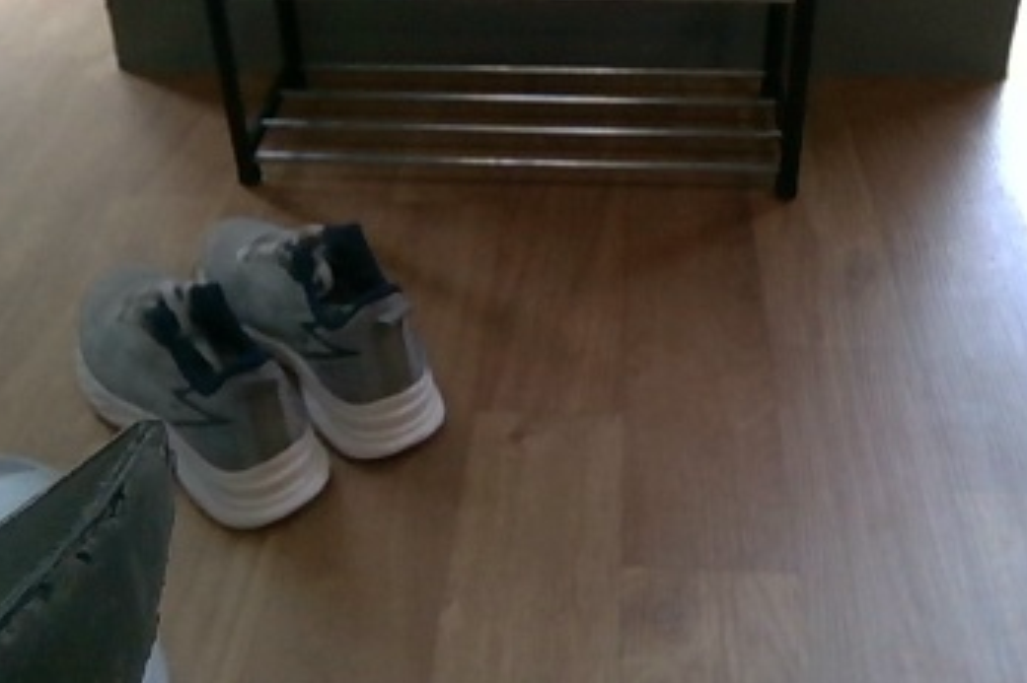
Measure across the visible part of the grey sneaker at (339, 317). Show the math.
Physical size: about 8.7 cm
Edges: (284, 360), (388, 281)
Size in pixels = sqrt((388 - 284)^2 + (360 - 281)^2) = 131 px
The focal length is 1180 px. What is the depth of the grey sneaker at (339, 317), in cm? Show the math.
Distance from the camera = focal length * physical size / size in pixels = 1180 * 8.7 / 131 = 78.4 cm
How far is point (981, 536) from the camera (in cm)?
73.9
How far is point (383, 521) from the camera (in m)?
0.76
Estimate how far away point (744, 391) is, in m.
0.85
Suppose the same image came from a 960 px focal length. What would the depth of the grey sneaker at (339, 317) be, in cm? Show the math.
Distance from the camera = focal length * physical size / size in pixels = 960 * 8.7 / 131 = 63.8 cm
